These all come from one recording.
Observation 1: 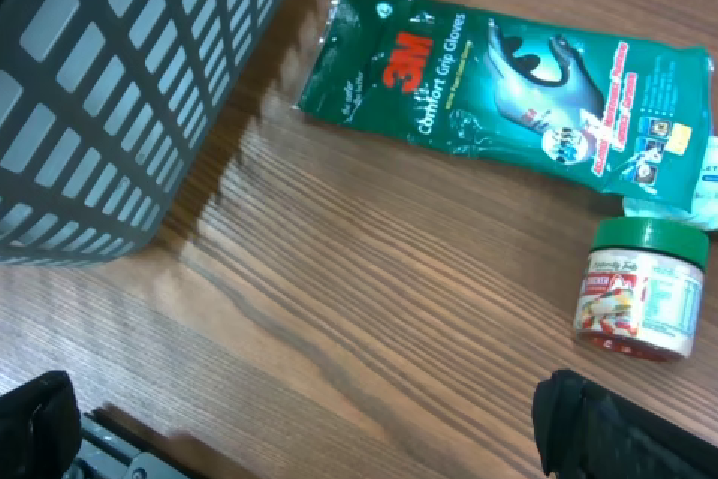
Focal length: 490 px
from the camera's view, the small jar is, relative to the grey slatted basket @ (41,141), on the right.
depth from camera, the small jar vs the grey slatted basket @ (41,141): farther
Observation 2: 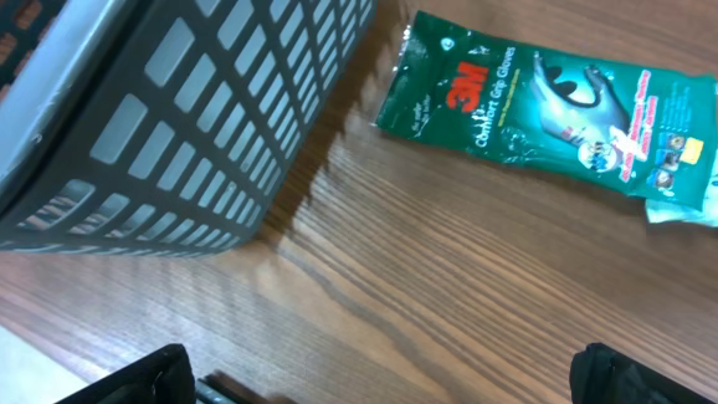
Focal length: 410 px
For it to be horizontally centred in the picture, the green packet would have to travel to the left.
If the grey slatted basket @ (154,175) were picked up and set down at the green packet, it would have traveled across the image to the right.
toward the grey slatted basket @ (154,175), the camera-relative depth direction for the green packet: closer
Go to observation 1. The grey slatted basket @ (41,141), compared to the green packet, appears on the left side in the image.
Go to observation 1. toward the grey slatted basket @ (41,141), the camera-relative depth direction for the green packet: closer
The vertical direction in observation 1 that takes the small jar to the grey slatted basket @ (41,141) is up.
